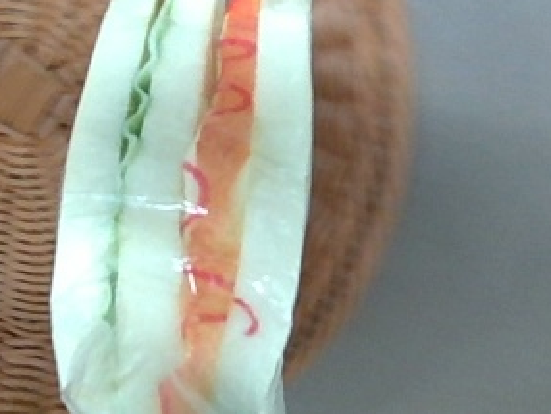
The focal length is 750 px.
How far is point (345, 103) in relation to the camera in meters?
0.26

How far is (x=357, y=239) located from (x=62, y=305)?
5.52 inches

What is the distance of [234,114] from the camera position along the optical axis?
0.483ft

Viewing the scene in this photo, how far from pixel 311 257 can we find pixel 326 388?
93 millimetres

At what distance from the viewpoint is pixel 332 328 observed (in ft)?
0.87

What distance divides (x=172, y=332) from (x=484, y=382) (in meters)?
0.24

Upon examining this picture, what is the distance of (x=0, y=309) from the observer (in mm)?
322

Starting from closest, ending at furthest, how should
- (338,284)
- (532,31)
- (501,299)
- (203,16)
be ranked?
(203,16), (338,284), (532,31), (501,299)

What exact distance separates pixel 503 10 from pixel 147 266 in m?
0.21

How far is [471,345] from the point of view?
12.99 inches

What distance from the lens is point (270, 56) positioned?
154 millimetres

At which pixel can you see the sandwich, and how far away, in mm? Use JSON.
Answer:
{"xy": [185, 282], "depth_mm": 134}

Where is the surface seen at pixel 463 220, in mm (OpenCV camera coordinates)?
(77, 5, 314)

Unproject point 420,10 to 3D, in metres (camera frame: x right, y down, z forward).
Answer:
(0.056, -0.076, 0.290)

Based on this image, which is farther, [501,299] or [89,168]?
[501,299]

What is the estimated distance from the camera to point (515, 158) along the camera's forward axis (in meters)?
0.30

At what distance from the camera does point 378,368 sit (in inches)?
13.20

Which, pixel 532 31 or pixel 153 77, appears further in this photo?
pixel 532 31
